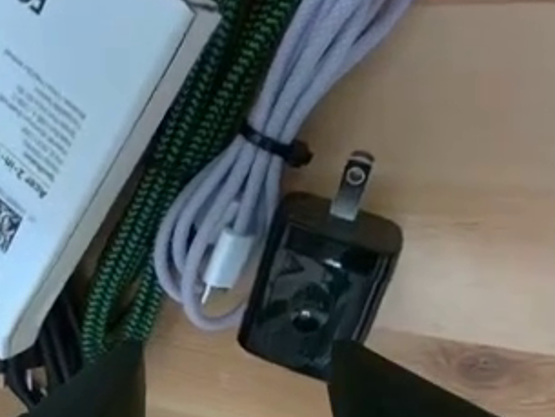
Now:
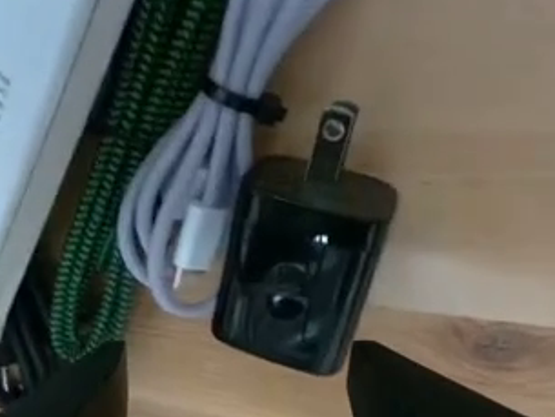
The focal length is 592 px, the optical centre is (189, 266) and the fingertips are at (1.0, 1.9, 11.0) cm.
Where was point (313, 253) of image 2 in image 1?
[335, 276]
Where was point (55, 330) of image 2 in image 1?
[87, 336]
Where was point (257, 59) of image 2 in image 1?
[293, 111]
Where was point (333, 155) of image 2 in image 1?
[354, 197]
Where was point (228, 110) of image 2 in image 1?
[262, 152]
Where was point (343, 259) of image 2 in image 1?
[359, 283]
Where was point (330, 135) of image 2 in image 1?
[352, 180]
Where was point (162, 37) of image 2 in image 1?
[209, 86]
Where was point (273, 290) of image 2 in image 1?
[300, 306]
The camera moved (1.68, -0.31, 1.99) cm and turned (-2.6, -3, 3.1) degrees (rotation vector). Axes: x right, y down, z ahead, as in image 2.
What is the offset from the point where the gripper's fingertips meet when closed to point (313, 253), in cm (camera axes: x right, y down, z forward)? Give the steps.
Match in image 1: (335, 276)
Lens distortion: small
With the camera's turn undone = (335, 276) rotated by (2.6, 3, -3.1) degrees = (368, 240)
Disparity in x = 368 − 313 = 55 px
Pixels from centre = 368 − 189 = 179 px
Depth = (focal length × move right − pixels from centre × move ahead) / disparity = (592 × 1.68 − 179 × 1.99) / 55 = (994.56 − 356.21) / 55 = 638.35 / 55 = 11.6 cm
Right of the camera = (x − centre x) × depth / focal length = (313 − 189) × 11.6 / 592 = 2.4 cm
Down from the camera = (y − centre y) × depth / focal length = (253 − 266) × 11.6 / 592 = -0.3 cm
Offset = (right, down, depth) − fingertips = (2.4, -0.3, 11.6) − (1.0, 1.9, 11.0) = (1.4, -2.2, 0.6) cm
Between the fingers? maybe
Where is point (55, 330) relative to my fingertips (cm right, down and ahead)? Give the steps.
Match in image 1: (87, 336)
Lens distortion: small
With the camera's turn undone = (87, 336) rotated by (2.6, 3, -3.1) degrees = (122, 313)
Disparity in x = 122 − 55 = 67 px
Pixels from centre = 122 − 189 = -67 px
Depth = (focal length × move right − pixels from centre × move ahead) / disparity = (592 × 1.68 − (-67) × 1.99) / 67 = (994.56 − (-133.33)) / 67 = 1127.89 / 67 = 16.8 cm
Right of the camera = (x − centre x) × depth / focal length = (55 − 189) × 16.8 / 592 = -3.8 cm
Down from the camera = (y − centre y) × depth / focal length = (330 − 266) × 16.8 / 592 = 1.8 cm
Offset = (right, down, depth) − fingertips = (-3.8, 1.8, 16.8) − (1.0, 1.9, 11.0) = (-4.8, -0.1, 5.8) cm
Between the fingers? no
